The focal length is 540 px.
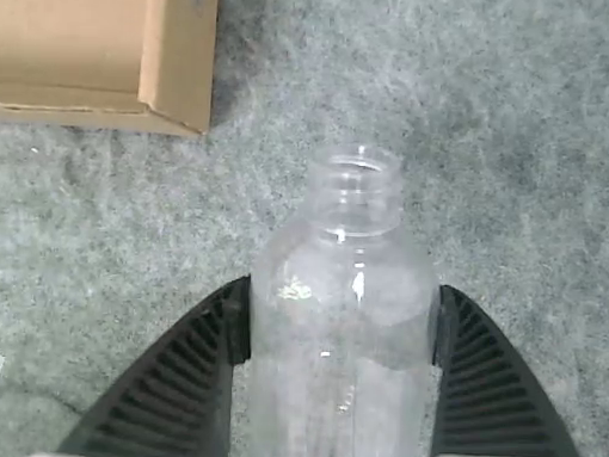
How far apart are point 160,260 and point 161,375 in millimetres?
105

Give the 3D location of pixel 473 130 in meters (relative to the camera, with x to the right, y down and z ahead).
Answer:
(0.060, -0.035, 0.188)

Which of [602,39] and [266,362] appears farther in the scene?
[602,39]

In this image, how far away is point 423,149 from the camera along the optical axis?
0.623 ft

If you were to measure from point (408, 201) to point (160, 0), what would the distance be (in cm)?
10.4

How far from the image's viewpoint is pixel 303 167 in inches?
7.62

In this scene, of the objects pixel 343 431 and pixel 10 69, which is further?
pixel 10 69

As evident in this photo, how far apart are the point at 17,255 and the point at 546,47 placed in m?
0.204

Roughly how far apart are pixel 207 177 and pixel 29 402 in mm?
105

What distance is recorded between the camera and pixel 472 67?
18.6 centimetres

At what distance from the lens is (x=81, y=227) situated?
0.657 ft

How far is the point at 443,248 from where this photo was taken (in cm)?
19.3

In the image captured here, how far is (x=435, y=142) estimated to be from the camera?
0.621ft

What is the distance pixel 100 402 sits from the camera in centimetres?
9.0

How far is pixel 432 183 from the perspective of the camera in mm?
191

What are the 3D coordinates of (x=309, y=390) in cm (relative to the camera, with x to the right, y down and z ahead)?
(0.1, 4.0, 13.5)
